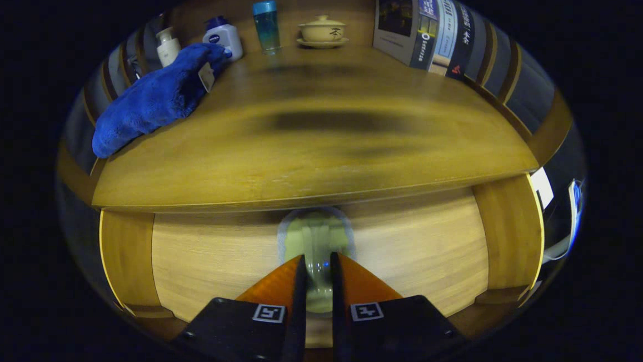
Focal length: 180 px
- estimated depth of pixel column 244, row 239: 8 in.
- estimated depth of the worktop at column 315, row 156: 4 in.
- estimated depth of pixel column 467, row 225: 7 in.
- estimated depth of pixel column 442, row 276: 6 in.
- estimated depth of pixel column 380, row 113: 5 in.
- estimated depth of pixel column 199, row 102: 6 in.
